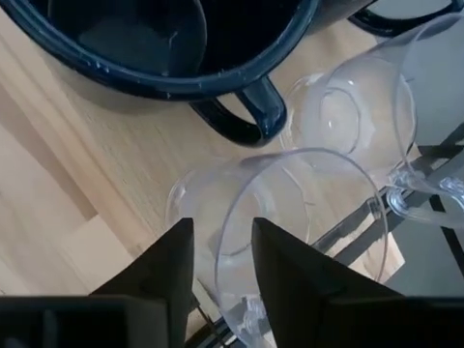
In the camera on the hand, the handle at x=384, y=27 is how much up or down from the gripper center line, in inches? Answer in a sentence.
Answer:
The tool-frame vertical offset from the gripper line to the handle at x=384, y=27 comes out to 2.9 inches up.
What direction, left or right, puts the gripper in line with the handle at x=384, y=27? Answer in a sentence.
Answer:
The side of the gripper that the handle at x=384, y=27 is on is the right.
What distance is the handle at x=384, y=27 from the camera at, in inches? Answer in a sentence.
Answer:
Along the camera's viewing axis, the handle at x=384, y=27 is 7.7 inches out.
